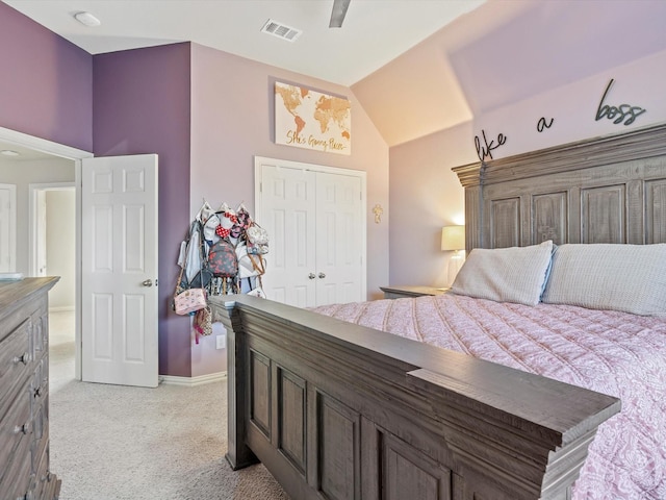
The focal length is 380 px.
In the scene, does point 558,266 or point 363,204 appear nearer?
point 558,266

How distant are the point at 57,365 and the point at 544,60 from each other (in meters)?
5.26

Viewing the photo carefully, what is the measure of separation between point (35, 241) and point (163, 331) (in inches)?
133

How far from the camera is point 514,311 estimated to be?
2.11 meters

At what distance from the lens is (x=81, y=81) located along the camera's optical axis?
3453 millimetres

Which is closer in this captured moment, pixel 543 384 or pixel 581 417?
pixel 581 417

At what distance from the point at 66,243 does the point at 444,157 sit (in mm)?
6986

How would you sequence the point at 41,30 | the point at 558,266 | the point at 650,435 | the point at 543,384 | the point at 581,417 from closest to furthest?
the point at 581,417 → the point at 543,384 → the point at 650,435 → the point at 558,266 → the point at 41,30

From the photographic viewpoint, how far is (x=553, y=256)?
2588 millimetres

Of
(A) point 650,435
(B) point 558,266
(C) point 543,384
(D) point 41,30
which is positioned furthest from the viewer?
(D) point 41,30

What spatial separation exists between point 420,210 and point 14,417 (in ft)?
12.4

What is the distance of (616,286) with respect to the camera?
212 cm

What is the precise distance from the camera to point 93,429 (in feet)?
8.38

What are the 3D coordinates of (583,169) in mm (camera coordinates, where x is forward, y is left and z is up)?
(2779, -1810, 583)

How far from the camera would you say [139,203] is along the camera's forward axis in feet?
11.1

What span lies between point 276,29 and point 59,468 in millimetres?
3338

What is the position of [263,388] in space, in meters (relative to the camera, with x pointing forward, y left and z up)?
(1.82, 0.33, -0.65)

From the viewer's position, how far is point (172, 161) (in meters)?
3.45

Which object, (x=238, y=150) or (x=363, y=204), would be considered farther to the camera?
(x=363, y=204)

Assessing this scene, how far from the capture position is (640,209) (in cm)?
248

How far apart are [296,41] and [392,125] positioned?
1.51 meters

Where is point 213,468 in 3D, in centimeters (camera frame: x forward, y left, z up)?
(207, 64, -118)

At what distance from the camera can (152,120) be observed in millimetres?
3482
